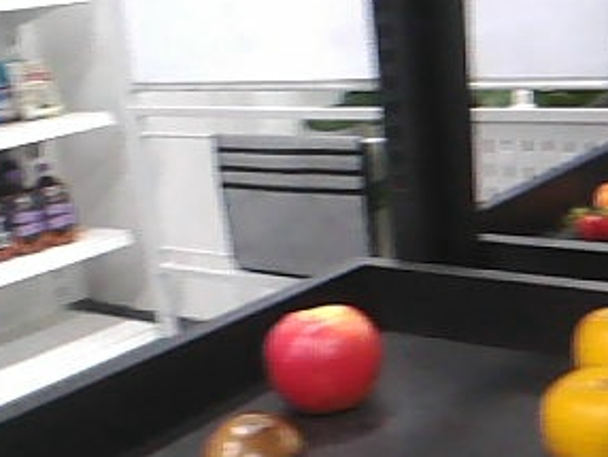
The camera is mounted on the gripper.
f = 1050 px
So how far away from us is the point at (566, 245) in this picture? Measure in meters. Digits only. 1.034
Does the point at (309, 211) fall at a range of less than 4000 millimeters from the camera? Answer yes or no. Yes
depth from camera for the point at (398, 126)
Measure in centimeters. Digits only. 103.2
